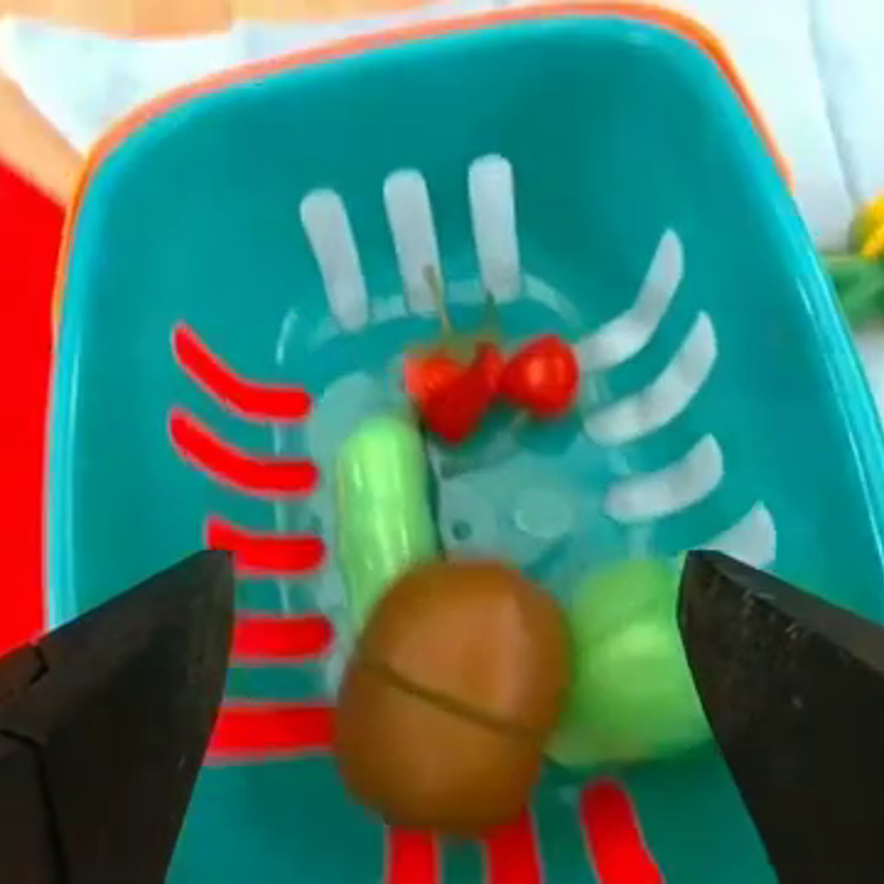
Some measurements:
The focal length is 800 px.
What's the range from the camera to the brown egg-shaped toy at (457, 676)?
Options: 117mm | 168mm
168mm

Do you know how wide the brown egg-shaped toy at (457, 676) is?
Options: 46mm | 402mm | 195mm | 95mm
46mm

